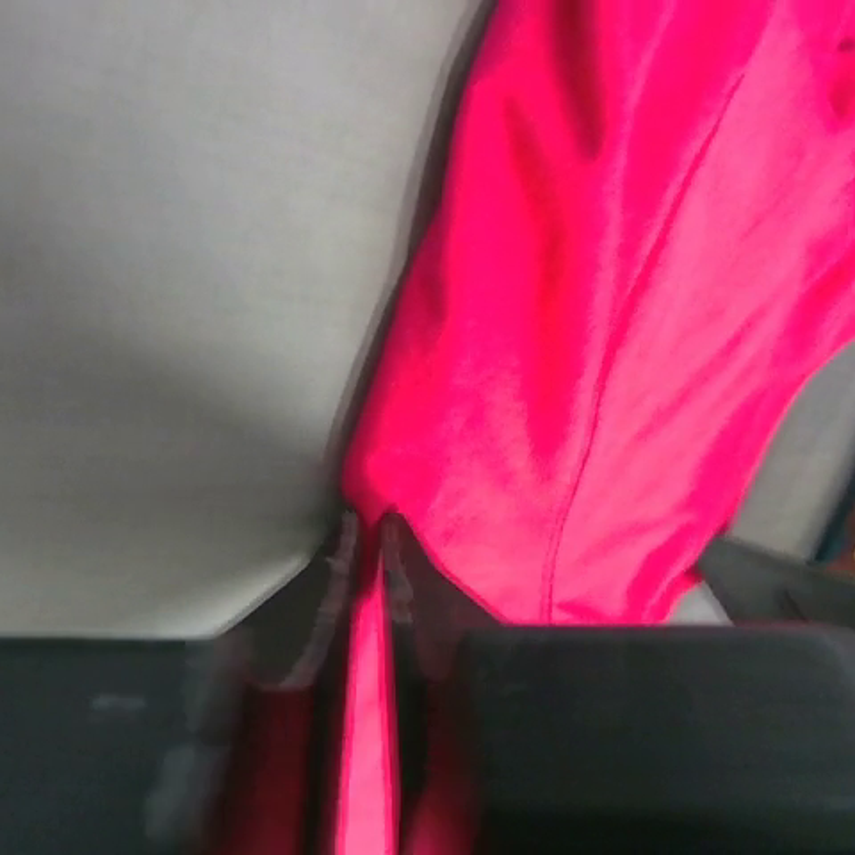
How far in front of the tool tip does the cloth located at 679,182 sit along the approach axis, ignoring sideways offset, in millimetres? 73 millimetres
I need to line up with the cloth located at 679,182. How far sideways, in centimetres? right: 7.5 centimetres
